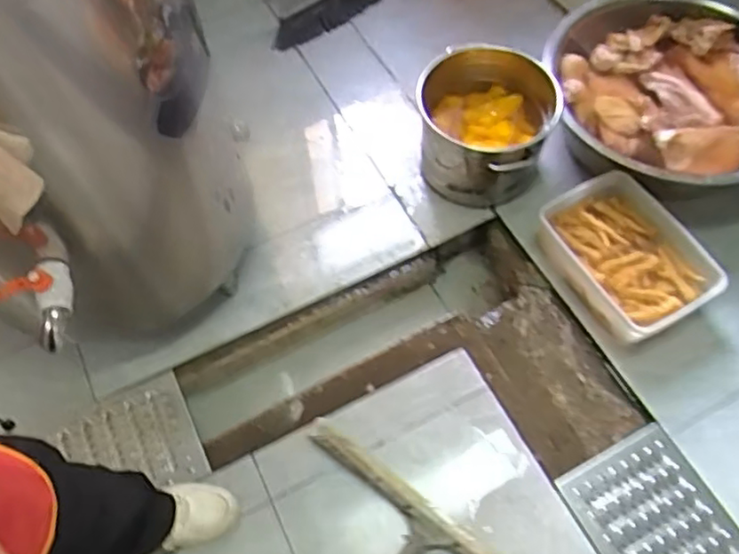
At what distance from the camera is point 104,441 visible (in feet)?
4.188

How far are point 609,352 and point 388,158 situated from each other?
727 millimetres

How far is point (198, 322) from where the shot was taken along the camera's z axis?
1.400 meters

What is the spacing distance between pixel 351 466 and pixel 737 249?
3.463ft

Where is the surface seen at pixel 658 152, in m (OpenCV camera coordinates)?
(0.663, -0.286, 1.435)

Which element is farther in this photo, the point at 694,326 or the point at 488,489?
the point at 694,326

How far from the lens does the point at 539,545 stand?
3.777 feet

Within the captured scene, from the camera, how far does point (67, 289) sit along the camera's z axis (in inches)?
39.37

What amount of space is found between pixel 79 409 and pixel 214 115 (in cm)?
65.6

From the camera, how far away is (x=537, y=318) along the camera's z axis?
1.422 metres

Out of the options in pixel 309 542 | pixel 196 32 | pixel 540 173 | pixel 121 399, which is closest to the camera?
pixel 196 32

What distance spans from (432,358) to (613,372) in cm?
39.4

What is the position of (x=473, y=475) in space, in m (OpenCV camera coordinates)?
(0.202, 0.385, 1.212)

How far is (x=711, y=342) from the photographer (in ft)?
4.449

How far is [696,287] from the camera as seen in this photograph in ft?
4.519

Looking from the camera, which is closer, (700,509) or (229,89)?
(700,509)

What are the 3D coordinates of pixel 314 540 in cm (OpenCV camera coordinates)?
(-10.2, 49.3, 117.0)

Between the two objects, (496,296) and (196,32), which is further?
(496,296)

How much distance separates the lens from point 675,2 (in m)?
1.648

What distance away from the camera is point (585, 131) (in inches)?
57.01

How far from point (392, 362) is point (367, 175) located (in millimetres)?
533

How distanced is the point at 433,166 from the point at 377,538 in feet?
2.842

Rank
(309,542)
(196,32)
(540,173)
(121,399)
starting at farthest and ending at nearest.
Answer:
1. (540,173)
2. (121,399)
3. (309,542)
4. (196,32)
